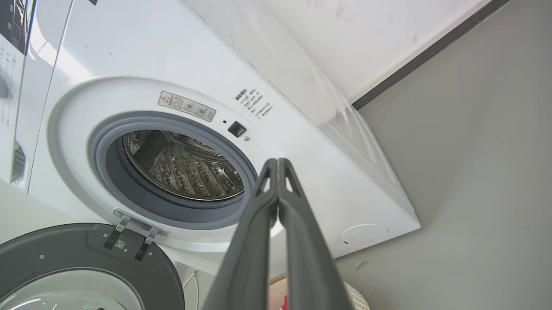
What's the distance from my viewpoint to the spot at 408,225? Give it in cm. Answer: 47.3 cm
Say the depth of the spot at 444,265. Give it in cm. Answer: 42.5 cm
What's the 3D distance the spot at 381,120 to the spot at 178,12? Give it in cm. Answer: 78.3 cm
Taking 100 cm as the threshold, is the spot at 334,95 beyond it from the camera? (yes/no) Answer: No
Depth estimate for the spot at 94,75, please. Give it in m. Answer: 0.277 m
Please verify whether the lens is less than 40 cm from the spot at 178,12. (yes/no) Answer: Yes
